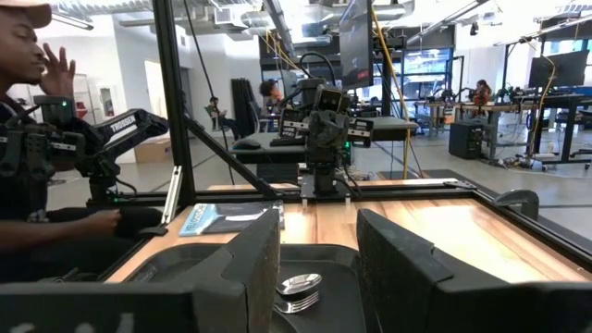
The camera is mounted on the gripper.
What's the horizontal offset of the spoon at (x=299, y=283) from the tool tip in this view, in mm? No need to be exact.
Answer:
Relative to the jaws, the side-to-side position of the spoon at (x=299, y=283) is 4 millimeters to the left.
Give the up/down error between the gripper's forward axis and the tray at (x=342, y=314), measured in the wrist camera view. Use mm. No need to be exact.
Answer:
Aligning the fingers with the tray, as seen in the wrist camera, takes a vertical move of 244 millimeters down.
Is the gripper going to be short of the spoon at (x=299, y=283) even after moving 300 millimeters in the direction it points? (yes/no)
Answer:
No
In the gripper's frame, where vertically is the fork compared with the gripper's line of pointing, in mm? No need to be exact.
Answer:
In the end effector's frame, the fork's up/down displacement from the approach line is 247 millimeters down.
